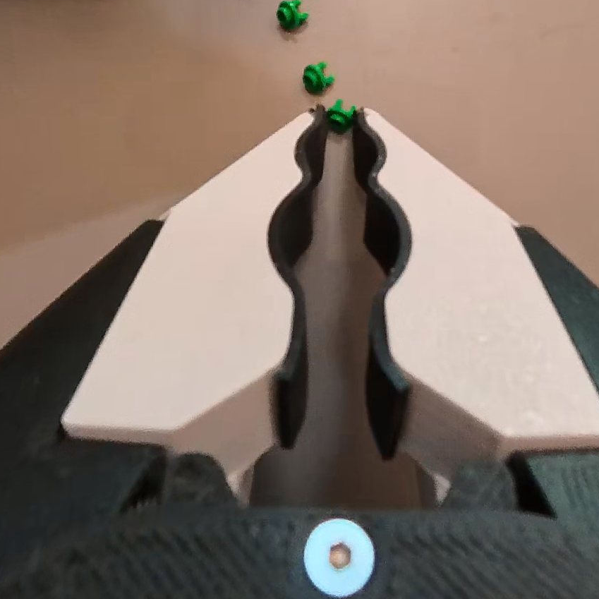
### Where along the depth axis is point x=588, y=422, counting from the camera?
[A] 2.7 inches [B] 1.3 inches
[A]

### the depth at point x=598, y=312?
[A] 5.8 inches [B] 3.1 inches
[B]

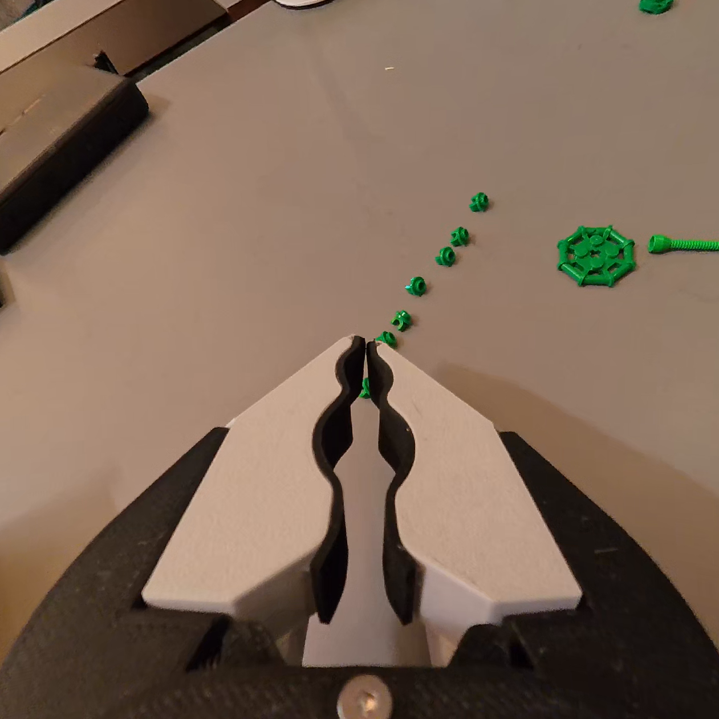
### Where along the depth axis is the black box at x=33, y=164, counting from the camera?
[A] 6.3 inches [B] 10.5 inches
[B]

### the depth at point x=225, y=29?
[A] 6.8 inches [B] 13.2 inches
[B]

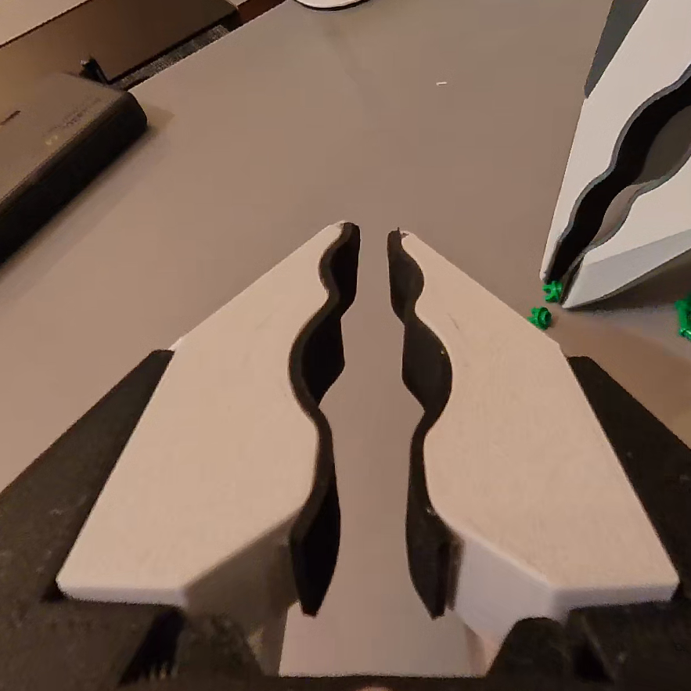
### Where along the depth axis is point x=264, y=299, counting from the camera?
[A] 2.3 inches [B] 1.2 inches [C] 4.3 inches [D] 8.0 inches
[C]

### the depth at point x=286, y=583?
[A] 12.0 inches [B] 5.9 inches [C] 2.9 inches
[C]

